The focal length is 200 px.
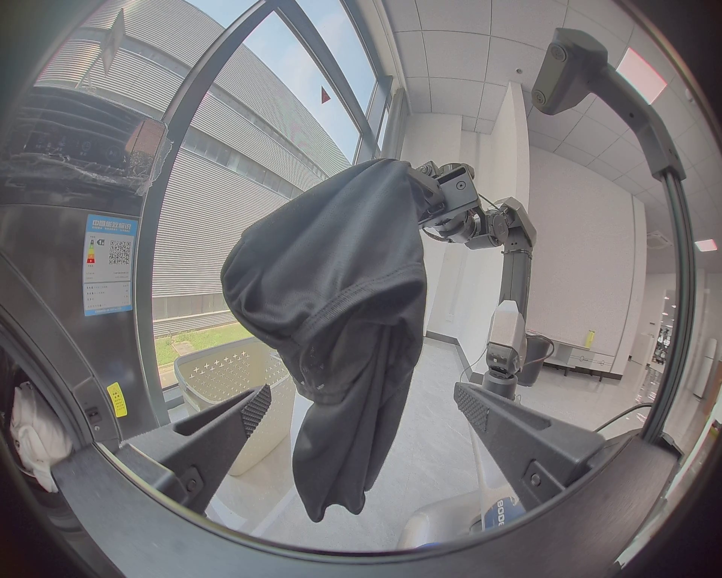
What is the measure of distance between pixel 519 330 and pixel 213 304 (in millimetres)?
1049

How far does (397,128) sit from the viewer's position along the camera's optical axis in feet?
5.087

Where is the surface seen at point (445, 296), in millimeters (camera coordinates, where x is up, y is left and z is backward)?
(-92, -939, -2052)

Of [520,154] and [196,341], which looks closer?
[196,341]

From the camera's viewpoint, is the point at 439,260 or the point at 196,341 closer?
the point at 196,341

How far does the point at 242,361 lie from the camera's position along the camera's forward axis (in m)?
0.648

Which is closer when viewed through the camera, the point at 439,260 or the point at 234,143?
the point at 234,143

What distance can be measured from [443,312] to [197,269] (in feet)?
7.056

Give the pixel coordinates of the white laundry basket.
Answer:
(234, 384)

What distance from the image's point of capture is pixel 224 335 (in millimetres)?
811

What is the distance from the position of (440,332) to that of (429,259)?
2.746 feet

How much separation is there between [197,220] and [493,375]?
1027 millimetres

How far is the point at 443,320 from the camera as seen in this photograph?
2.079m

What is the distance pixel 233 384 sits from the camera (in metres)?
0.621

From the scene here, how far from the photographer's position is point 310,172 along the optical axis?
105.3 centimetres

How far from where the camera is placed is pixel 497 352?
1.201 feet

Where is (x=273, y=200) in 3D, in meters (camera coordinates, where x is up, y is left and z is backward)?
(0.441, 0.433, -0.883)

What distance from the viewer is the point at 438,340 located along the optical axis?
2.132 meters
